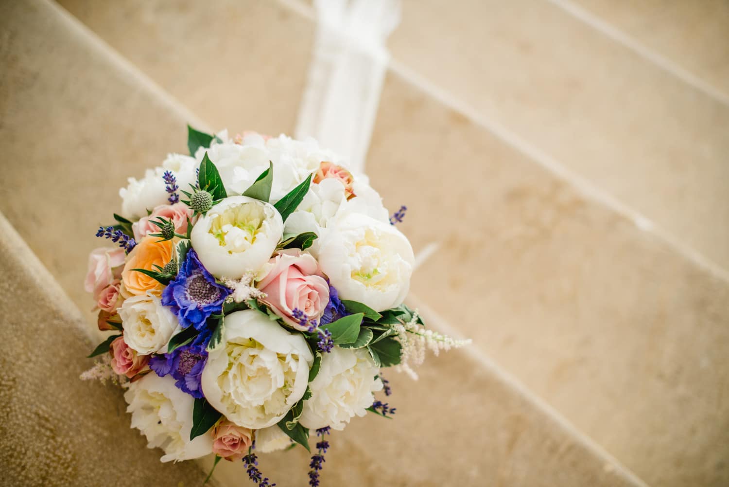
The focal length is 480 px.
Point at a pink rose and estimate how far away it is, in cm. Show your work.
Location: (294, 287)
Opposite edges: (281, 250), (306, 328)
Apparent span = √((306 - 281)² + (328 - 250)²) = 82 px
Real span ≈ 6.0 cm
Depth = focal length · real span / apparent span = 480 · 6.0 / 82 = 35.1 cm
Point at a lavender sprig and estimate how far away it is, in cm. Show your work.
Location: (313, 328)
Opposite edges: (294, 308), (332, 348)
Apparent span = √((332 - 294)² + (348 - 308)²) = 55 px
Real span ≈ 4.0 cm
Depth = focal length · real span / apparent span = 480 · 4.0 / 55 = 34.9 cm
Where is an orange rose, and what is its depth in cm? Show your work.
Location: (147, 262)
Opposite edges: (130, 294), (159, 239)
Apparent span = √((159 - 130)² + (294 - 239)²) = 62 px
Real span ≈ 4.7 cm
Depth = focal length · real span / apparent span = 480 · 4.7 / 62 = 36.4 cm
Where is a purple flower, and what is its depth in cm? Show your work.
Location: (194, 294)
Opposite edges: (191, 250), (197, 329)
Apparent span = √((197 - 191)² + (329 - 250)²) = 79 px
Real span ≈ 5.8 cm
Depth = focal length · real span / apparent span = 480 · 5.8 / 79 = 35.2 cm
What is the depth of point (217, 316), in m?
0.355
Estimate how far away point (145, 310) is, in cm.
35.5
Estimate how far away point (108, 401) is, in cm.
47.5
